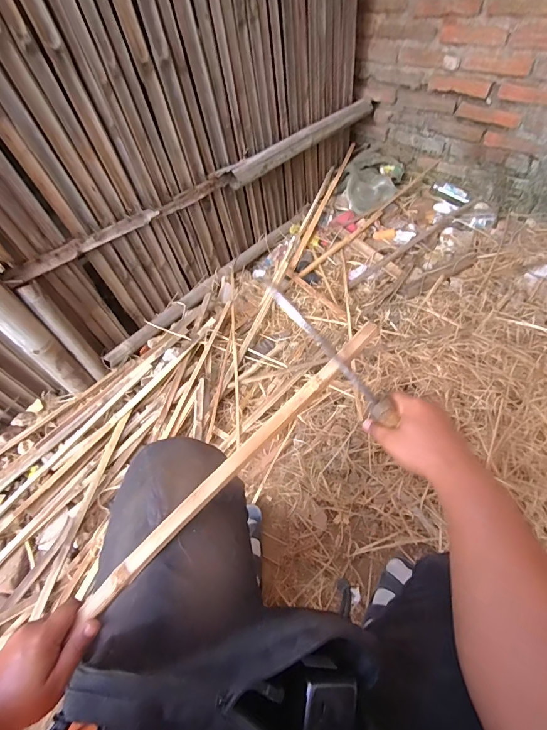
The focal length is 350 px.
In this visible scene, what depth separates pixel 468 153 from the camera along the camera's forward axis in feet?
4.292

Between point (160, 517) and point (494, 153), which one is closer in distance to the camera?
point (160, 517)

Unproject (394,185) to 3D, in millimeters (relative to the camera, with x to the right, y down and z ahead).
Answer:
(492, -729, 1431)

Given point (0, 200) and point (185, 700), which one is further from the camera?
point (0, 200)

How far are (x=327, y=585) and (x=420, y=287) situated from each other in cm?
87.3

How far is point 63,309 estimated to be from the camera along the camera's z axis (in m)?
0.894

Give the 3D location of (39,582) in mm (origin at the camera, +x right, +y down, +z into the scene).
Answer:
(-498, 462, 752)

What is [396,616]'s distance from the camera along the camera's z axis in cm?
39.1

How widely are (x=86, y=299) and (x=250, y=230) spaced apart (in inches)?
24.53

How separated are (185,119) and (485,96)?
0.999m

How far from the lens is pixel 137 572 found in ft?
1.358

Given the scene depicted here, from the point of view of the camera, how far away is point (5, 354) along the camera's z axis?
888mm

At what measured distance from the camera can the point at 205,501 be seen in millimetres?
432

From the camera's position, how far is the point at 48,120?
0.742 metres

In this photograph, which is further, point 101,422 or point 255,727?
point 101,422

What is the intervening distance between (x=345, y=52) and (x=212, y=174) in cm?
68.7

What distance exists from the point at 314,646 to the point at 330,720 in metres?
0.053

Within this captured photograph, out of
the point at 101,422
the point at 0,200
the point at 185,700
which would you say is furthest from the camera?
the point at 101,422

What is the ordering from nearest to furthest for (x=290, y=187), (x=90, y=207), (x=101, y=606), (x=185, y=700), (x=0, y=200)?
(x=185, y=700), (x=101, y=606), (x=0, y=200), (x=90, y=207), (x=290, y=187)

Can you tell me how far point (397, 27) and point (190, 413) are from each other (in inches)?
58.72

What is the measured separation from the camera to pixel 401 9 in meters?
1.195

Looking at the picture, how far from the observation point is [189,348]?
40.74 inches

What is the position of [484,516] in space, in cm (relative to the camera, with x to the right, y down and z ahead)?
(19.3, 13.8, 32.3)
